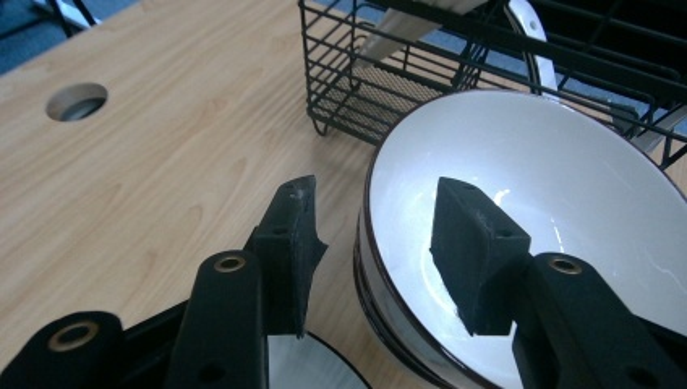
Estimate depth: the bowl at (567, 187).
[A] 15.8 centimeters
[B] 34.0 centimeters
A
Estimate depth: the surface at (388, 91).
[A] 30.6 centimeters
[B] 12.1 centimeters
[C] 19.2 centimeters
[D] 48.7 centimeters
A
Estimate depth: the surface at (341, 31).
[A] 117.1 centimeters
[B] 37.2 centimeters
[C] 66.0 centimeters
B
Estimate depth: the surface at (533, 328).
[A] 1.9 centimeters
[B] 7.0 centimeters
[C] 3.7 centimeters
B
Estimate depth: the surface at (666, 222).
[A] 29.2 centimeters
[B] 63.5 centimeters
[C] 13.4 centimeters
C
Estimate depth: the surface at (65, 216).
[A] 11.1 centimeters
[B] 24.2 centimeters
B
